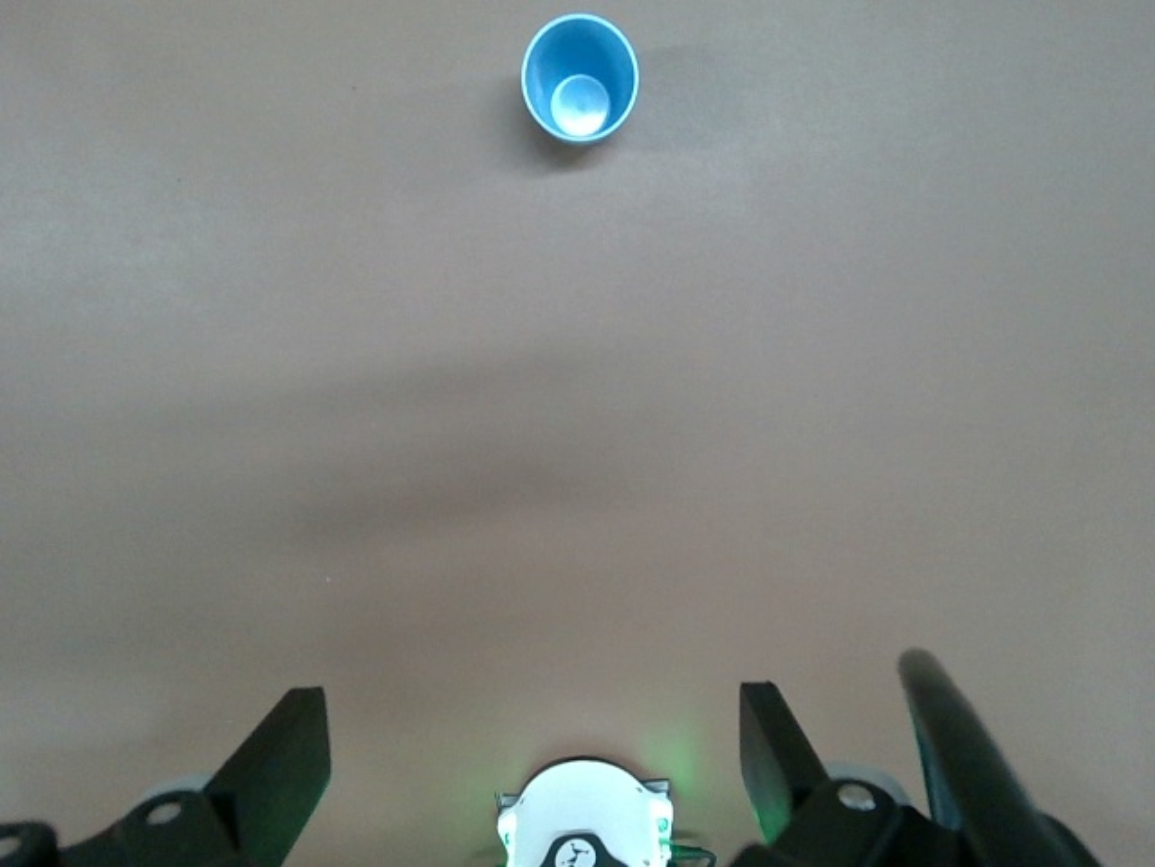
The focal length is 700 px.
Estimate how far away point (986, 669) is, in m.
0.695
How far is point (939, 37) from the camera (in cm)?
54.0
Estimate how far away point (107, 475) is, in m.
0.655
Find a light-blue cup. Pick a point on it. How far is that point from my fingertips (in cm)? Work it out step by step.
Where the fingertips would meet: pixel (536, 690), depth: about 16.4 cm
Light-blue cup: pixel (580, 67), depth: about 54.3 cm
Ahead = object depth - fingertip depth = 54.3 - 16.4 = 37.9 cm
Right of the fingertips: about 0.9 cm
Down from the fingertips: about -34.8 cm
Straight-line distance = sqrt(ahead^2 + right^2 + down^2) = sqrt(37.9^2 + 0.9^2 + (-34.8)^2) = 51.5 cm
